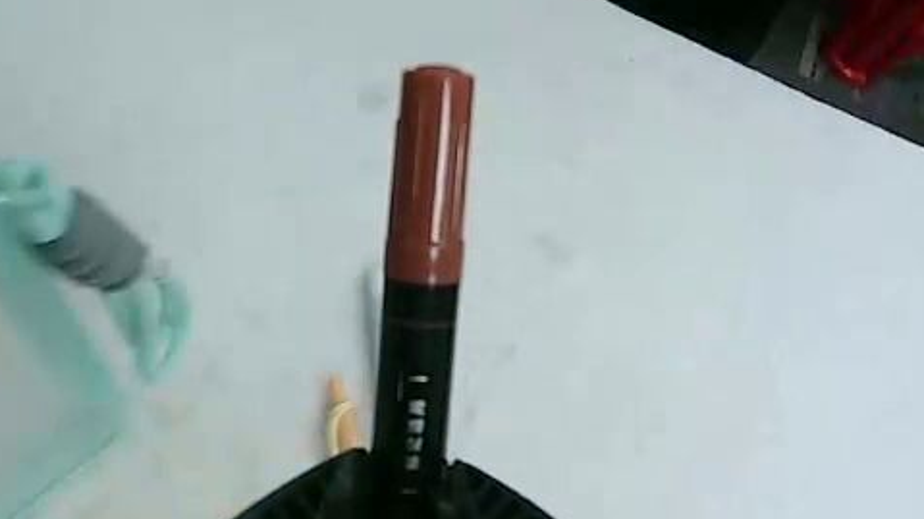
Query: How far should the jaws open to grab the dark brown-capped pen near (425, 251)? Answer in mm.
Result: The real-world width of the dark brown-capped pen near (425, 251) is close to 11 mm.
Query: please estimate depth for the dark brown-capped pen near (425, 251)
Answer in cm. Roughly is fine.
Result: Relative to the camera, the dark brown-capped pen near (425, 251) sits at a depth of 13 cm.
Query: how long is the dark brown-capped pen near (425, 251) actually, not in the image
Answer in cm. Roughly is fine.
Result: The span of the dark brown-capped pen near (425, 251) along its longest direction is 3 cm.
